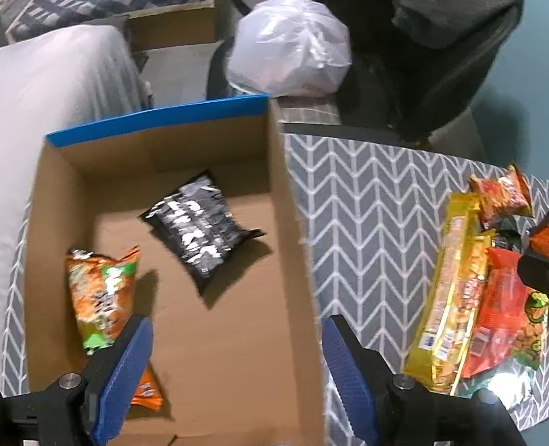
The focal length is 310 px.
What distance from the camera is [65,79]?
28.05 inches

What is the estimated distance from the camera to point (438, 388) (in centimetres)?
25.4

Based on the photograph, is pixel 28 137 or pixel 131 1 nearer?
pixel 28 137

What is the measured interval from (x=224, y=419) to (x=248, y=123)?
28.8cm

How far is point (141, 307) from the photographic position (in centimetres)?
29.1

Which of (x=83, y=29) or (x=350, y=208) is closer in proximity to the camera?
(x=350, y=208)

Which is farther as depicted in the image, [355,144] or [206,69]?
[206,69]

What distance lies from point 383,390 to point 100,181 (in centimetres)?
35.5

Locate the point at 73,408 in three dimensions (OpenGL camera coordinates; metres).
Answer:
(-0.049, -0.047, -0.056)

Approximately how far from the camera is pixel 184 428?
253 millimetres

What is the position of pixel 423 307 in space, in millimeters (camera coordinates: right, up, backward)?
(171, -92, -315)

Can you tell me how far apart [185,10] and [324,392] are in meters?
1.519

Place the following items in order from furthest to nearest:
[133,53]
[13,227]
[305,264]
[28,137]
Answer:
[133,53], [28,137], [13,227], [305,264]

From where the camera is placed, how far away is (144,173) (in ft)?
1.085

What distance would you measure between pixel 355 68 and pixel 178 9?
0.937 metres

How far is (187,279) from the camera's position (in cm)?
30.5

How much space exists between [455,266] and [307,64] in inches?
17.87

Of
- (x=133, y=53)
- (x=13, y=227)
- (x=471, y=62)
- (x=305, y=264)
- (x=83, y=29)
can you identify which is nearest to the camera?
(x=305, y=264)

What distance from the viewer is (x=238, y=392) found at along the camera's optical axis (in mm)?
272

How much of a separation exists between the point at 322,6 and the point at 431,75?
0.304 metres

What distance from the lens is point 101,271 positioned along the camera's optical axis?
0.823 feet

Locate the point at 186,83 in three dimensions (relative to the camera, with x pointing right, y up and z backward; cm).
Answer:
(-38.1, 63.9, -127.6)

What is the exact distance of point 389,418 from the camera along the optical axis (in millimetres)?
64
